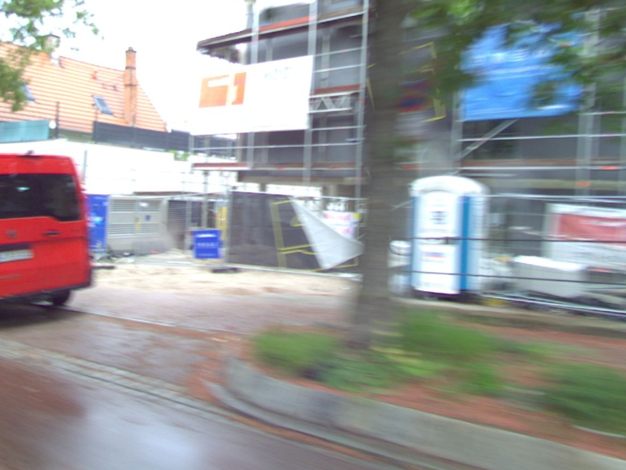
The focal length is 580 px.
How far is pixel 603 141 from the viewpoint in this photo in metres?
13.3

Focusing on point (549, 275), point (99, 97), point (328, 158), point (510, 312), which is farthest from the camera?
point (99, 97)

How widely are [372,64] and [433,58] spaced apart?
1.82 feet

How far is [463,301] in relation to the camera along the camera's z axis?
11313 millimetres

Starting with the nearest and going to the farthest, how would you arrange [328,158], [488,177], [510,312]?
[510,312], [488,177], [328,158]

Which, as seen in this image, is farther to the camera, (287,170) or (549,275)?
(287,170)

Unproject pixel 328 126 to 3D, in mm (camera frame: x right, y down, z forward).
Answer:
(429, -3072, 16967)

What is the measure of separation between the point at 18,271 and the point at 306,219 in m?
7.42

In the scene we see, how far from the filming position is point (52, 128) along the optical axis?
21.2 metres

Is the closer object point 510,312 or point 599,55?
point 510,312

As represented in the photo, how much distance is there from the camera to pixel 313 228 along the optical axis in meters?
13.8

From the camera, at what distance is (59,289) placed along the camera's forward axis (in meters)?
8.10

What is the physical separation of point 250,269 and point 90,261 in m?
5.91

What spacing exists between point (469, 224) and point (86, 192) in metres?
6.76

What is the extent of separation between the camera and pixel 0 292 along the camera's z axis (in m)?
7.37

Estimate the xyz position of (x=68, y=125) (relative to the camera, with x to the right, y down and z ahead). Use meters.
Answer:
(-11.98, -5.21, 26.66)

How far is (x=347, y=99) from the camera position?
16.3 metres

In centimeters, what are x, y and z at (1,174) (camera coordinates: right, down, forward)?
(-432, -80, 744)

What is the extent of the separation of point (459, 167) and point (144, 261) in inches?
395

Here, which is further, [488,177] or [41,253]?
[488,177]

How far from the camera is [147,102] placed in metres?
33.7

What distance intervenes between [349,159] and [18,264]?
10.7 m

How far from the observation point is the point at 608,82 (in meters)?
7.77
